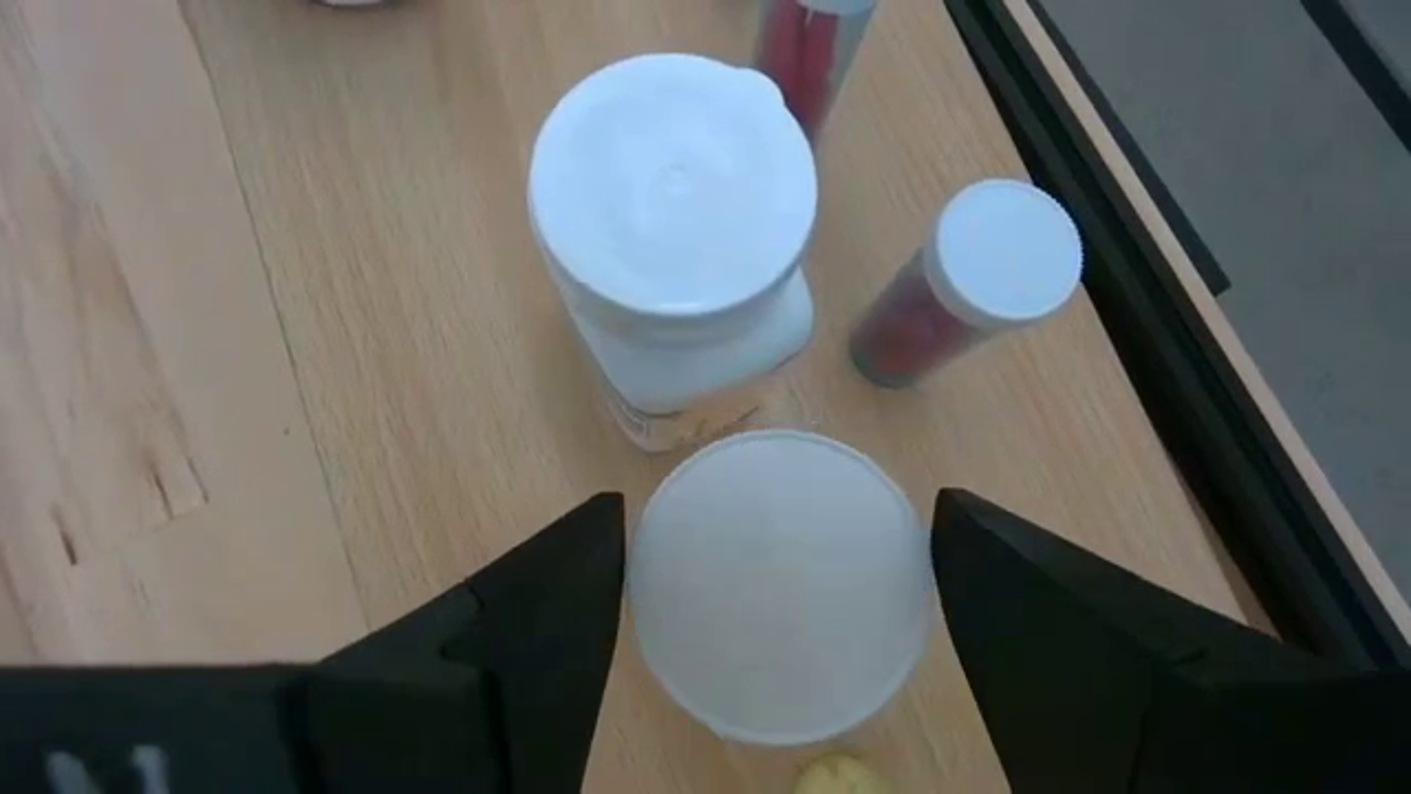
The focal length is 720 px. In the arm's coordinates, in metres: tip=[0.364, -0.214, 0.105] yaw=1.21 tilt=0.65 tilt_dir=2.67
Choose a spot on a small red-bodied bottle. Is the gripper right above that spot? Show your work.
Small red-bodied bottle: pixel (1004, 252)
Spot straight below the gripper: (785, 525)
Gap right in the image ~ 0.041 m
Gap up in the image ~ 0.048 m
Image right, in the arm's axes = (cos(yaw), sin(yaw)) = (cos(1.21), sin(1.21)) = (0.353, 0.936)
Image up, in the arm's axes = (-sin(yaw), cos(yaw)) = (-0.936, 0.353)
Move = gap right * image right + gap up * image up = 0.041 * (0.353, 0.936) + 0.048 * (-0.936, 0.353) = (-0.030, 0.055) m
Goal = tip + move = (0.364, -0.214) + (-0.030, 0.055) = (0.334, -0.159) m
Length of the move = sqrt((-0.030)**2 + 0.055**2) = 0.063 m
Lined up (within 0.02 m)? 0.063 >= 0.02, so no
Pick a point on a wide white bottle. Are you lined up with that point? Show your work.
Wide white bottle: pixel (671, 188)
Spot straight below the gripper: (785, 525)
Gap right in the image ~ -0.019 m
Gap up in the image ~ 0.041 m
Image right, in the arm's axes = (cos(yaw), sin(yaw)) = (cos(1.21), sin(1.21)) = (0.353, 0.936)
Image up, in the arm's axes = (-sin(yaw), cos(yaw)) = (-0.936, 0.353)
Move = gap right * image right + gap up * image up = -0.019 * (0.353, 0.936) + 0.041 * (-0.936, 0.353) = (-0.045, -0.003) m
Goal = tip + move = (0.364, -0.214) + (-0.045, -0.003) = (0.319, -0.217) m
Length of the move = sqrt((-0.045)**2 + (-0.003)**2) = 0.045 m
Lined up (within 0.02 m)? 0.045 >= 0.02, so no
